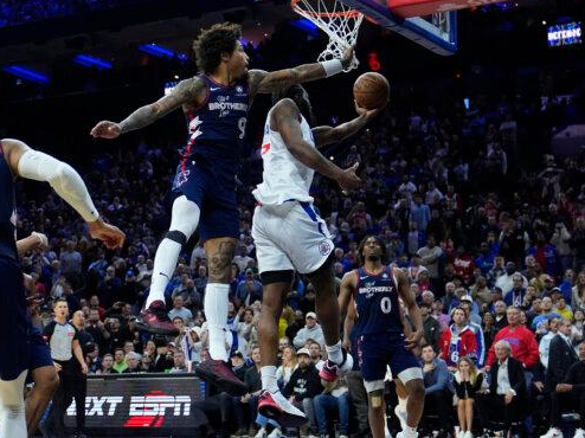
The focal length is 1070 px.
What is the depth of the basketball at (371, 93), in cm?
807.8
